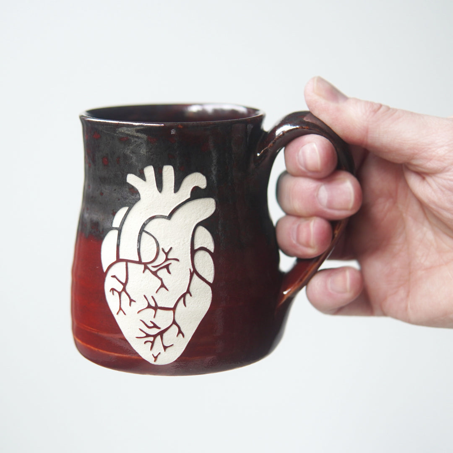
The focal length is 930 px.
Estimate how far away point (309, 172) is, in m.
0.409
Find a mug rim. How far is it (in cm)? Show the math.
Position in the image: (179, 108)
Endpoints: (79, 116), (263, 112)
Span in the image = √((263 − 79)² + (116 − 112)²) = 184 px
Real span ≈ 8.4 cm
Depth = focal length × real span ÷ span in the image = 930 × 8.4 ÷ 184 = 42.5 cm
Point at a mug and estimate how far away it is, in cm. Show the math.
Position in the image: (182, 237)
Endpoints: (157, 373), (207, 103)
Span in the image = √((207 − 157)² + (373 − 103)²) = 275 px
Real span ≈ 11.3 cm
Depth = focal length × real span ÷ span in the image = 930 × 11.3 ÷ 275 = 38.2 cm
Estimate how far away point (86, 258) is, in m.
0.392
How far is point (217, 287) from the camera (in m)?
0.381
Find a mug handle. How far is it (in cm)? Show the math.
Position in the image: (344, 163)
Endpoints: (302, 111), (305, 284)
Span in the image = √((305 − 302)² + (284 − 111)²) = 173 px
Real span ≈ 7.3 cm
Depth = focal length × real span ÷ span in the image = 930 × 7.3 ÷ 173 = 39.2 cm
